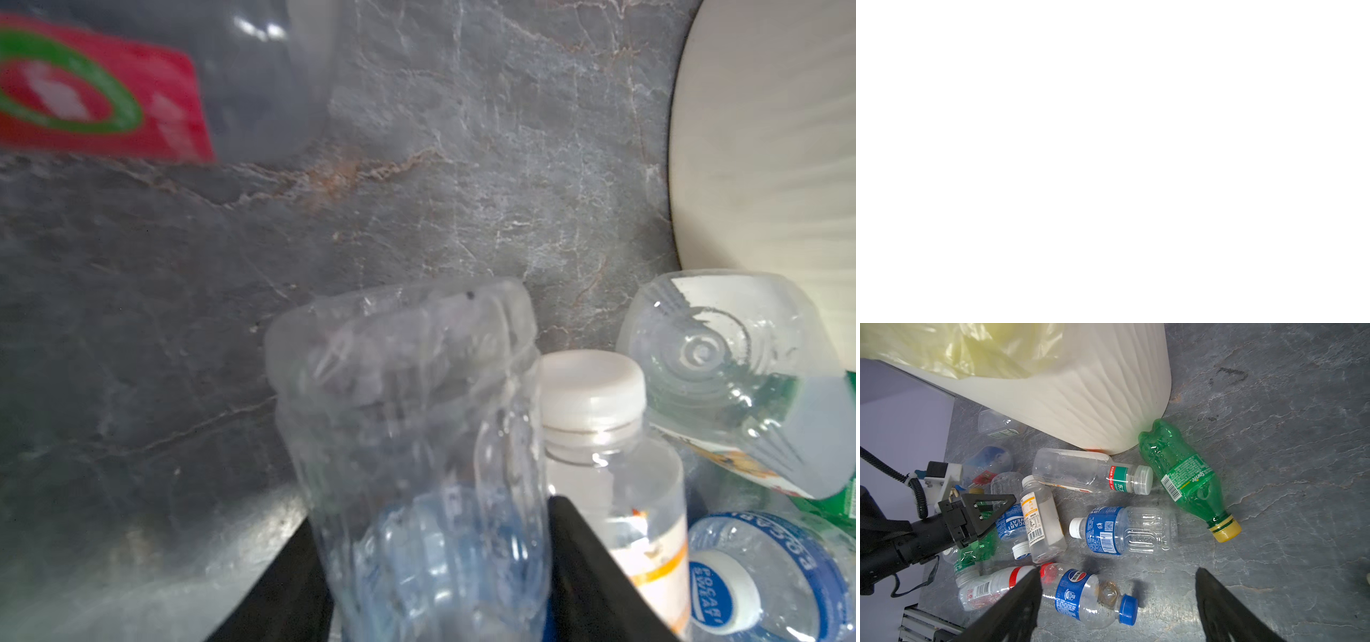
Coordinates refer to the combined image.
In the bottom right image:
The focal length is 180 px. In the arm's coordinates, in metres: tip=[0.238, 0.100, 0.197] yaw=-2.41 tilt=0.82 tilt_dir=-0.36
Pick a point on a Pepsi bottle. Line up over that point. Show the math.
Pepsi bottle: at (1089, 596)
Where the gripper would land: (1165, 548)
Gap right in the picture ≈ -0.110 m
Gap up in the picture ≈ -0.066 m
Picture right, in the arm's axes = (cos(yaw), sin(yaw)) = (cos(-2.41), sin(-2.41)) = (-0.744, -0.668)
Picture up, in the arm's axes = (-sin(yaw), cos(yaw)) = (0.668, -0.744)
Move = gap right × picture right + gap up × picture up = -0.110 × (-0.744, -0.668) + (-0.066) × (0.668, -0.744) = (0.038, 0.123) m
Goal = tip + move = (0.238, 0.100) + (0.038, 0.123) = (0.276, 0.223) m
Length of the move = √(0.038² + 0.123²) = 0.129 m
Lined up before moving (within 0.02 m)? 0.129 ≥ 0.02, so no
